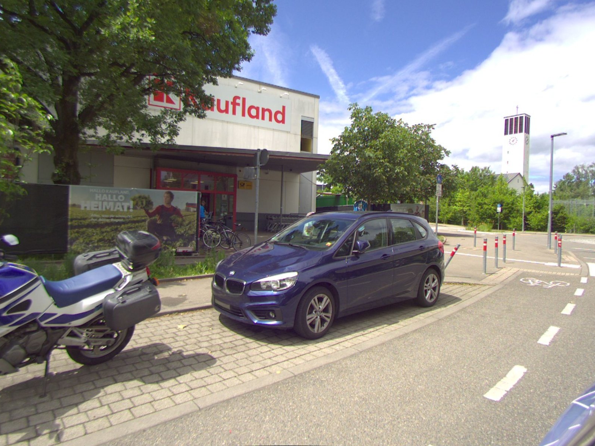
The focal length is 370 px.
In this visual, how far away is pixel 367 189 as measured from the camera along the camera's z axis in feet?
58.0

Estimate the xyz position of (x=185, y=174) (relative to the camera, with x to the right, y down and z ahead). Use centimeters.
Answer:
(-731, -307, 2391)

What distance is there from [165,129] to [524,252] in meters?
14.0

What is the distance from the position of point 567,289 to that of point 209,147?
17.4m

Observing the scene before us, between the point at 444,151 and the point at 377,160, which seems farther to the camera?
the point at 444,151

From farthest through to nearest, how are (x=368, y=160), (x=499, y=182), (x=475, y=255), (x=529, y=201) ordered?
(x=499, y=182), (x=529, y=201), (x=368, y=160), (x=475, y=255)

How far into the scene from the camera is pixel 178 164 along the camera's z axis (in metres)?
23.6

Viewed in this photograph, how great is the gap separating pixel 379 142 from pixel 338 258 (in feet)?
43.4

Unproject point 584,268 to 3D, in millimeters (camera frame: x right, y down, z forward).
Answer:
(8489, 1290, 11174)

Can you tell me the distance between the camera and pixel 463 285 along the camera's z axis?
26.9 feet

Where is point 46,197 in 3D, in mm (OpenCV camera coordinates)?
(-6610, -642, 9531)

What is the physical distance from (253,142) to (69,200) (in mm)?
17557

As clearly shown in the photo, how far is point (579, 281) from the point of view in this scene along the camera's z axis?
29.3 feet

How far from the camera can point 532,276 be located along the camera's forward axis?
31.5 feet

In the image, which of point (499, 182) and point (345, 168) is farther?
point (499, 182)

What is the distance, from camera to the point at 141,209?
10769mm

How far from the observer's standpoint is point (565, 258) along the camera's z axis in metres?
13.4

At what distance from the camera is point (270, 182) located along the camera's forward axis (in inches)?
1065

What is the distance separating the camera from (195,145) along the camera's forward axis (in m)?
20.6

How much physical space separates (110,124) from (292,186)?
19625mm

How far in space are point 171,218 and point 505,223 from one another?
4715 centimetres

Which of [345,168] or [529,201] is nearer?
[345,168]

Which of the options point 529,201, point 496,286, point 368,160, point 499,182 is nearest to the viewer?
point 496,286
